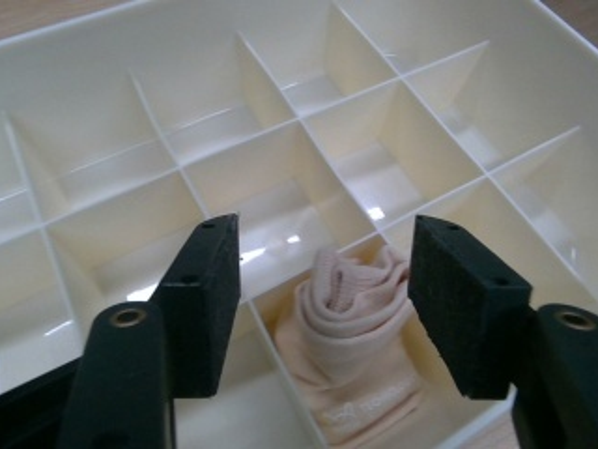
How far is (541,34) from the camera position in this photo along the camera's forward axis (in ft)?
0.617

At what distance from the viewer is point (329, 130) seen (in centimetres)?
20.1

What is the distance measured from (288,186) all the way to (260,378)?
0.322 ft

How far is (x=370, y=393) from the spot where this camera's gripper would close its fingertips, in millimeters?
73

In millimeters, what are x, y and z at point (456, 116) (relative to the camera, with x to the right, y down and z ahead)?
(95, -65, 247)

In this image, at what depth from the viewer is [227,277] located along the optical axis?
0.296ft

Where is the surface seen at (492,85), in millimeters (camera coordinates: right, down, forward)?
(104, -75, 220)

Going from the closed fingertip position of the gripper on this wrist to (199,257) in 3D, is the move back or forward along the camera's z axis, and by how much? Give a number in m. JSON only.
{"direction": "back", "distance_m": 0.030}

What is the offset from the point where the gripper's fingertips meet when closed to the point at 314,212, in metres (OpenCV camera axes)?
(0.001, -0.013, 0.100)

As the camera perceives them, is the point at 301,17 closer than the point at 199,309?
No

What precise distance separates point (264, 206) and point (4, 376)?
13.9 centimetres

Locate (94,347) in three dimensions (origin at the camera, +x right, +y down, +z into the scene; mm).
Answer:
(-31, 19, 60)

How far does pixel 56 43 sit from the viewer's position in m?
0.163

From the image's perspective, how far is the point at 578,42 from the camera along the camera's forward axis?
17.6 cm

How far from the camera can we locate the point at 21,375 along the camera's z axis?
170 mm

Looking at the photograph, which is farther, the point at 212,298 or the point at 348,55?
the point at 348,55

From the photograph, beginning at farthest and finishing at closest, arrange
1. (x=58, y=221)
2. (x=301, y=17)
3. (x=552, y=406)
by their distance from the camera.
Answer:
1. (x=301, y=17)
2. (x=58, y=221)
3. (x=552, y=406)

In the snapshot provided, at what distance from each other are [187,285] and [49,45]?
14.8 centimetres

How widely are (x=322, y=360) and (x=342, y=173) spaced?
116mm

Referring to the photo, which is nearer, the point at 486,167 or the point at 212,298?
the point at 212,298

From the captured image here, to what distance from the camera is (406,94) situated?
0.647 ft

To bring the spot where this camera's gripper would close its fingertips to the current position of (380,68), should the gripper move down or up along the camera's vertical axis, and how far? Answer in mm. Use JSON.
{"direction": "up", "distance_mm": 87}

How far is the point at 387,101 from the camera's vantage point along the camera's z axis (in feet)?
0.679

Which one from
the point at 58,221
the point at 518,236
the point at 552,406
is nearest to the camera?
the point at 552,406

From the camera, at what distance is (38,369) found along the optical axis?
0.171 meters

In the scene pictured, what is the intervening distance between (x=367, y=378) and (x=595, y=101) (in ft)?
0.508

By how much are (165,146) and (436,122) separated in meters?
0.123
